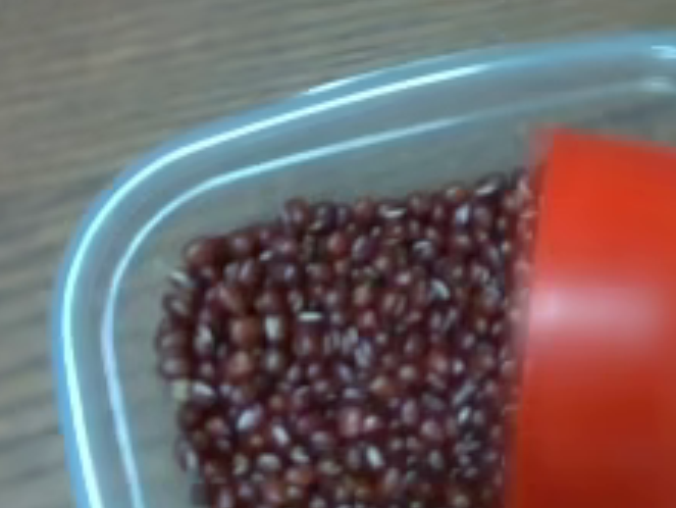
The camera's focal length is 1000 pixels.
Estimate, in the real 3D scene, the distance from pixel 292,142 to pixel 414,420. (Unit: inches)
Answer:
2.8 inches
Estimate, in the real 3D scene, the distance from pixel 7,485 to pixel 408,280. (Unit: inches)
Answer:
4.7 inches
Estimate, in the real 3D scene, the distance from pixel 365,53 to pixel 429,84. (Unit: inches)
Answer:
3.4 inches
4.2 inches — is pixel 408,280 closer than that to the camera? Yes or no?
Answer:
No
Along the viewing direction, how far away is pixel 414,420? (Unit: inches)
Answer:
9.0 inches
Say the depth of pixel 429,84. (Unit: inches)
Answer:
7.9 inches
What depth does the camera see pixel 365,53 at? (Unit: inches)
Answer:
11.1 inches
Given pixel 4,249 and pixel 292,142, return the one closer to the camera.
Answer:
Pixel 292,142
